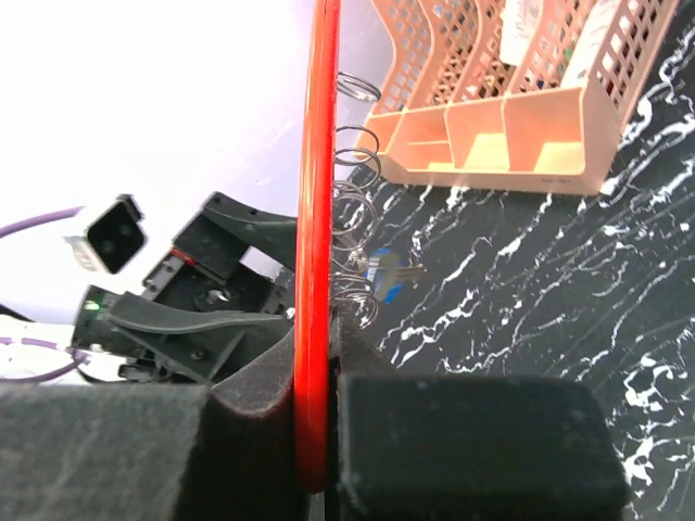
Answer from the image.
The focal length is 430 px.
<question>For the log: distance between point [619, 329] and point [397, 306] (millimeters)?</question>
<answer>Around 264 mm.</answer>
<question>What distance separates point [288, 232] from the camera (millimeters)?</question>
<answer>I'd estimate 320 mm.</answer>
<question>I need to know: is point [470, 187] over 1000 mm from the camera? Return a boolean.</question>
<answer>false</answer>
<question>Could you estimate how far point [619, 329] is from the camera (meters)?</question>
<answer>0.359 m, roughly.</answer>
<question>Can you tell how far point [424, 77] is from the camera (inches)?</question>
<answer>It's 23.0 in away.</answer>
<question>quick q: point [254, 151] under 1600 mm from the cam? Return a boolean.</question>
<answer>true</answer>
